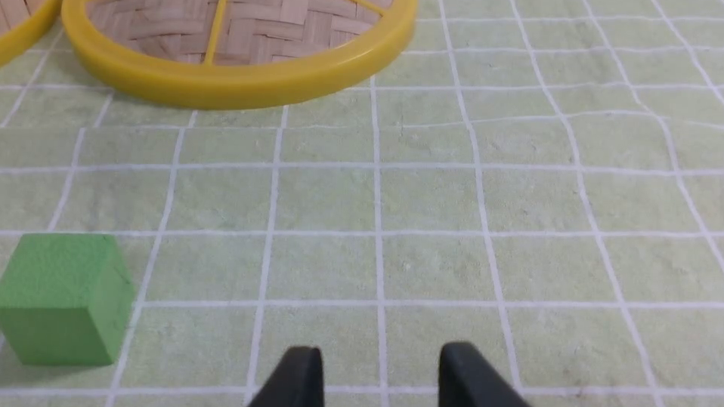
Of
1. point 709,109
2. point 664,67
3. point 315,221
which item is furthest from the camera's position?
point 664,67

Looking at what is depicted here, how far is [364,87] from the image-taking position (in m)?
0.400

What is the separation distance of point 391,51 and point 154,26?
141 millimetres

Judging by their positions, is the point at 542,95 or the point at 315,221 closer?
the point at 315,221

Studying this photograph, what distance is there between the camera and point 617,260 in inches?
11.77

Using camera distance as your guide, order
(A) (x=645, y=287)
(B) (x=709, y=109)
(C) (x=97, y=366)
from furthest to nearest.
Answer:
(B) (x=709, y=109), (A) (x=645, y=287), (C) (x=97, y=366)

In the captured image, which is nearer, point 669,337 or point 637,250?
point 669,337

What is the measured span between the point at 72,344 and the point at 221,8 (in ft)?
0.768

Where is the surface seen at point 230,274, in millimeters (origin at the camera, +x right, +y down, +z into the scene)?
(-56, 30, 290)

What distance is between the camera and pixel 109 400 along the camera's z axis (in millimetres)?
244

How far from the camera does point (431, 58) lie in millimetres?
426

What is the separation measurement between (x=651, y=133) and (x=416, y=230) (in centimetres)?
14.5

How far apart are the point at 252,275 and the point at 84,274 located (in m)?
0.071

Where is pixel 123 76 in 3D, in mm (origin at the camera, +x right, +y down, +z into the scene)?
(-134, -71, 387)

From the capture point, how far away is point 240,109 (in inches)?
15.09

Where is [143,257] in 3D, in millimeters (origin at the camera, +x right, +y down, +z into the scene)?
(-95, 23, 297)

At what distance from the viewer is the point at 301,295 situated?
282 mm

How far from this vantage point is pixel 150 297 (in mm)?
280

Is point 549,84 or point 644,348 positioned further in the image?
point 549,84

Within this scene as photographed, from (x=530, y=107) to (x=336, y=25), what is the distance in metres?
0.124

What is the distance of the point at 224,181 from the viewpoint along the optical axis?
1.094ft

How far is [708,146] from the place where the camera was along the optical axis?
35.8cm

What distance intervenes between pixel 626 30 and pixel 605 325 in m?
0.253
